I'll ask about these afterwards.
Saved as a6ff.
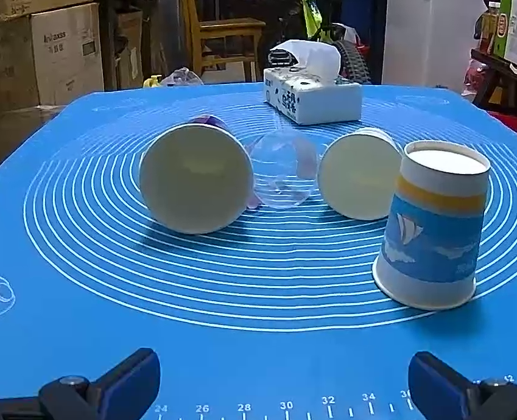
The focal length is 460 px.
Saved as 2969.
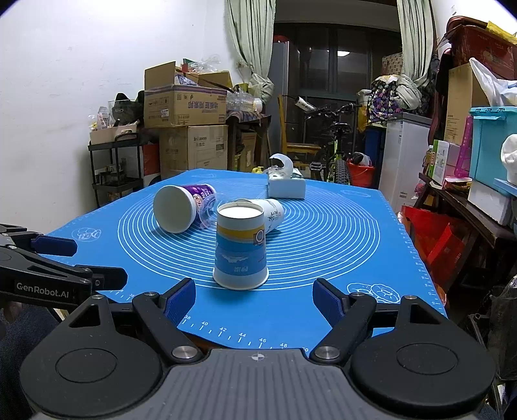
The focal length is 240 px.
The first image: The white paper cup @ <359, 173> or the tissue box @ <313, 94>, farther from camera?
The tissue box is the farther one.

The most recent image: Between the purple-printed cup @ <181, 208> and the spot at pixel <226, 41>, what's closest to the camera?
The purple-printed cup @ <181, 208> is in front.

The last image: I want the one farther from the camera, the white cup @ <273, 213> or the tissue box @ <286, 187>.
I'd go with the tissue box.

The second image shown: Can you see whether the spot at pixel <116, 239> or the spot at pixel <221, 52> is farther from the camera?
The spot at pixel <221, 52>, by depth.

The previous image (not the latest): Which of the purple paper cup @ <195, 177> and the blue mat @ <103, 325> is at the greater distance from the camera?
The purple paper cup is the farther one.

